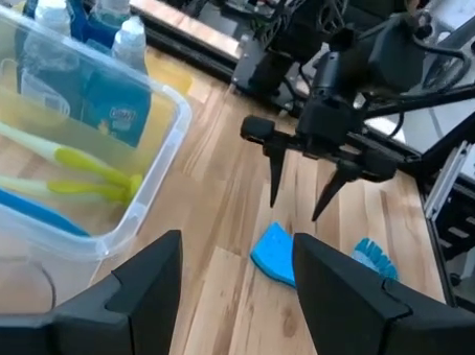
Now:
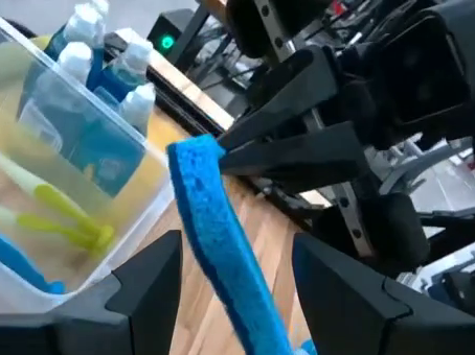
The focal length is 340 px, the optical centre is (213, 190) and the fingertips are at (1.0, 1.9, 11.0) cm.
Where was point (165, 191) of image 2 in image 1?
[179, 121]
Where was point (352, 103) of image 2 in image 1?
out of view
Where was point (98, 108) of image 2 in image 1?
[90, 56]
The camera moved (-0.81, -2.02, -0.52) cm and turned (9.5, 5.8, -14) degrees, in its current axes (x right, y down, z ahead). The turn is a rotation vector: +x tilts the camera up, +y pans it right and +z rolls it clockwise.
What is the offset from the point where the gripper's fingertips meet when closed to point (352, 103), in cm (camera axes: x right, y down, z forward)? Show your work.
In image 1: out of view, so can't triangulate
Depth by eye ≈ 18.2 cm
Right of the camera = (x − centre x) × depth ÷ focal length = (352 − 213) × 18.2 ÷ 340 = 7.4 cm
Down from the camera = (y − centre y) × depth ÷ focal length = (103 − 190) × 18.2 ÷ 340 = -4.7 cm
Offset = (right, down, depth) − fingertips = (7.4, -4.7, 18.2) − (1.0, 1.9, 11.0) = (6.4, -6.6, 7.2) cm
Between the fingers? no
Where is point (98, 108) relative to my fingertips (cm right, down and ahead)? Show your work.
In image 1: (90, 56)
Lens distortion: small
With the camera's turn undone = (90, 56) rotated by (-9.5, -5.8, 14) degrees = (87, 85)
Parallax in y = 85 − 108 = -23 px
Pixels from centre = 85 − 190 = -105 px
Depth = (focal length × move down − pixels from centre × move ahead) ÷ parallax = (340 × (-2.02) − (-105) × (-0.52)) ÷ (-23) = (-686.8 − 54.6) ÷ (-23) = -741.4 ÷ (-23) = 32.2 cm
Right of the camera = (x − centre x) × depth ÷ focal length = (98 − 213) × 32.2 ÷ 340 = -10.9 cm
Down from the camera = (y − centre y) × depth ÷ focal length = (108 − 190) × 32.2 ÷ 340 = -7.8 cm
Offset = (right, down, depth) − fingertips = (-10.9, -7.8, 32.2) − (1.0, 1.9, 11.0) = (-11.9, -9.7, 21.2) cm
Between the fingers? no
